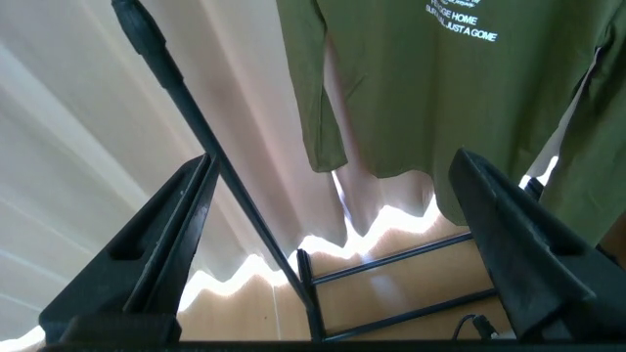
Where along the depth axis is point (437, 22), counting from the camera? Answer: 36.3 cm
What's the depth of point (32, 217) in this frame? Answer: 67.8 cm
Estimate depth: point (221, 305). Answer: 100.1 cm
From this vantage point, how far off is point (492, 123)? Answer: 39.6 cm
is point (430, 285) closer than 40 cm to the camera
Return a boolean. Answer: False
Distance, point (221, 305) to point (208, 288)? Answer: 7.8 cm
